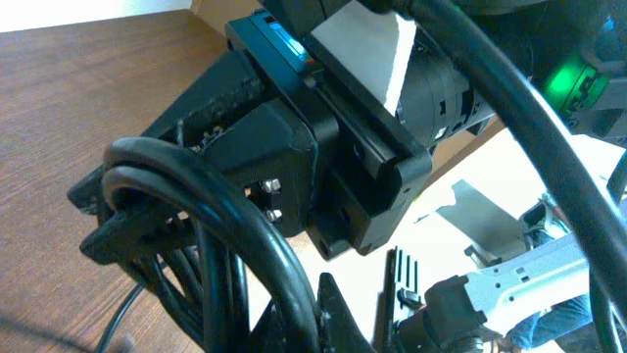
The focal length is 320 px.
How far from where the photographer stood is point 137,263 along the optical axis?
123 mm

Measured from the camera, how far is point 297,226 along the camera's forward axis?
0.133m

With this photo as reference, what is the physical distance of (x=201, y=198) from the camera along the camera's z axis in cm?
7.3

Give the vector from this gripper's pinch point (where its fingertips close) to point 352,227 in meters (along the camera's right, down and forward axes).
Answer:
(0.015, -0.014, 0.026)

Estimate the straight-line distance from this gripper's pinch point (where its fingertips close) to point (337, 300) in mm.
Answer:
22

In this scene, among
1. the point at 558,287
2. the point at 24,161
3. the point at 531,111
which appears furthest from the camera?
the point at 24,161

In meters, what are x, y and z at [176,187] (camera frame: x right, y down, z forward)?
(-0.033, 0.003, 0.077)

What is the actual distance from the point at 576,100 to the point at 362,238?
0.378 ft

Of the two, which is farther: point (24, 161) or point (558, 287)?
point (24, 161)

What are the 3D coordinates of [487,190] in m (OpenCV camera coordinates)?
(1.393, 0.109, 2.544)

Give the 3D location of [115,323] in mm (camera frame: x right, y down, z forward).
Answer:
(-201, 147, 317)

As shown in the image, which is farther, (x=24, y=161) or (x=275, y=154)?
(x=24, y=161)

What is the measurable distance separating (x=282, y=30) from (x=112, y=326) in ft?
1.111

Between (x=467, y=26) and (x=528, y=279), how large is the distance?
0.378 meters

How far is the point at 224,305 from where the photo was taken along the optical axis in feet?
0.261

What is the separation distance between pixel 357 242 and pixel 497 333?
36.6cm

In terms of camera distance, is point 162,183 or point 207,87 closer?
point 162,183

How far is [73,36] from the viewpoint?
0.553 meters

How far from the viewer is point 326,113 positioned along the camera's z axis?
0.102m

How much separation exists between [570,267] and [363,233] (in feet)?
1.087

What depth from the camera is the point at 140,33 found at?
668 millimetres

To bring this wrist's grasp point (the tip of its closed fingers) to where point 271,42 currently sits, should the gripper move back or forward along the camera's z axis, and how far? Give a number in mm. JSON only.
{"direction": "forward", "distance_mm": 24}

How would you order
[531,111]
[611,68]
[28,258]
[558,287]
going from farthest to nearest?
[558,287]
[28,258]
[611,68]
[531,111]

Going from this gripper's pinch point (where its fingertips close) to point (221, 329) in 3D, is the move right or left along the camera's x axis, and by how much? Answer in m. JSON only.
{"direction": "left", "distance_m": 0.022}

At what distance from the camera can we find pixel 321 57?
4.46 inches

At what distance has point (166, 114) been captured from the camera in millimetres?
110

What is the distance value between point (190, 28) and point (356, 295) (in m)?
0.741
